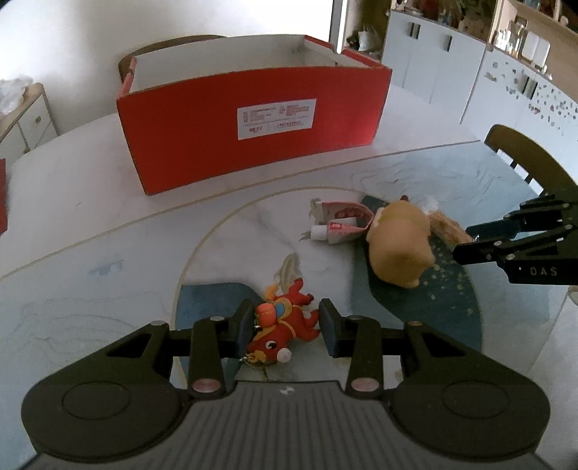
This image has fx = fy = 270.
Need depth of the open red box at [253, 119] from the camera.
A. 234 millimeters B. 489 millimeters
A.
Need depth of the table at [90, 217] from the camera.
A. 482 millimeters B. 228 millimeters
B.
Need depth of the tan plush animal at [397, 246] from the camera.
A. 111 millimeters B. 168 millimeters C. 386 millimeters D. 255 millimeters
B.
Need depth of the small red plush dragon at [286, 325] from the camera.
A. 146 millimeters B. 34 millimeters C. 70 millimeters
A.
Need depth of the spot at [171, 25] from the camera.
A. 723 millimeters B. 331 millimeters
A.
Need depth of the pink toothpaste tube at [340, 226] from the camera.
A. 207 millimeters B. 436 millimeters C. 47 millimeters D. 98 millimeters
A.
